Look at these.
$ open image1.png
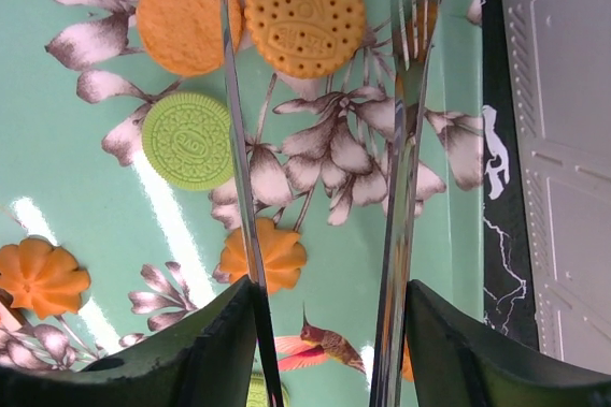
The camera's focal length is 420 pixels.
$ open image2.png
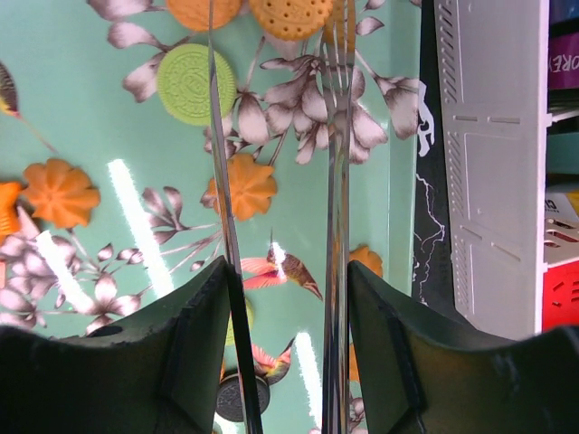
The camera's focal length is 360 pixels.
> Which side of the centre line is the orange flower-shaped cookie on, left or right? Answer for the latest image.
left
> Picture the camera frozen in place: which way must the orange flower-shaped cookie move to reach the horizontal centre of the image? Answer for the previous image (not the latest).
right
